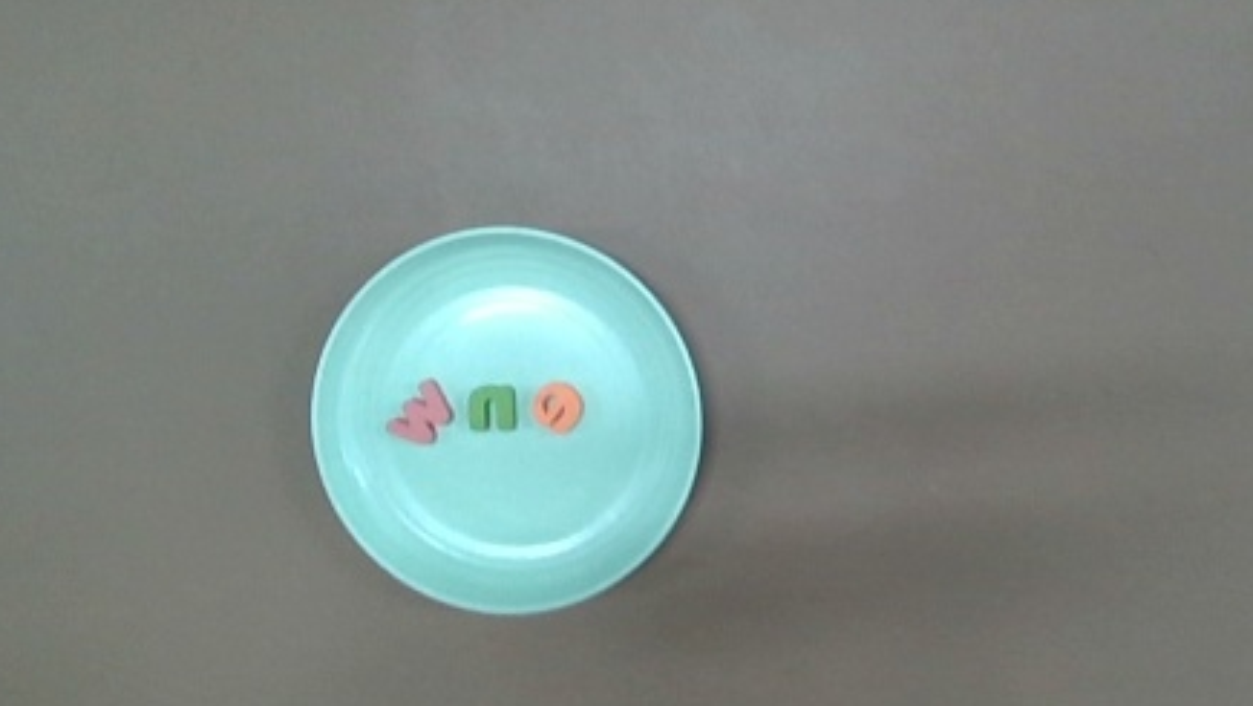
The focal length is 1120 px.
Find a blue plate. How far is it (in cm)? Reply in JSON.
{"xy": [508, 413], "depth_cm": 58.4}
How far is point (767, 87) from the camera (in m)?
0.575
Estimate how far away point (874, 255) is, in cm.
58.2
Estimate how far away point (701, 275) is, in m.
0.584
